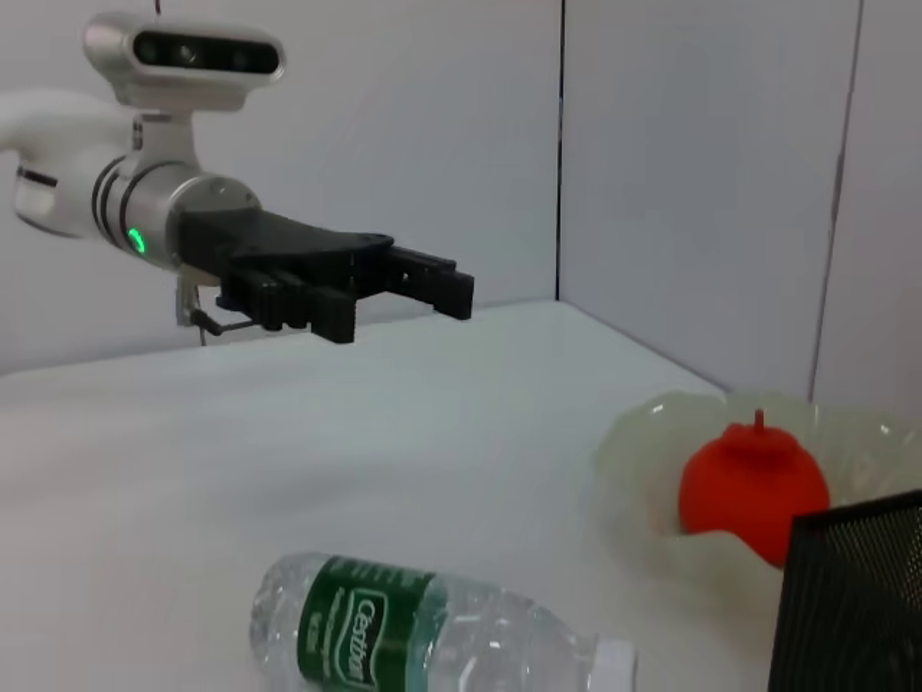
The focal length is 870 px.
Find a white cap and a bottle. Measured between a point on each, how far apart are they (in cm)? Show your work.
White cap: pixel (610, 663), depth ≈ 37.9 cm
Bottle: pixel (340, 623), depth ≈ 39.5 cm
Gap across the image ≈ 11.9 cm
Depth gap = 39.5 - 37.9 = 1.6 cm
Distance = √(gap across the image² + depth gap²) = √(11.9² + 1.6²) = 12.0 cm
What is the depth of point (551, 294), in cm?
104.4
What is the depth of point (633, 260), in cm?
88.0
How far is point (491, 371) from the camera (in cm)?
82.4
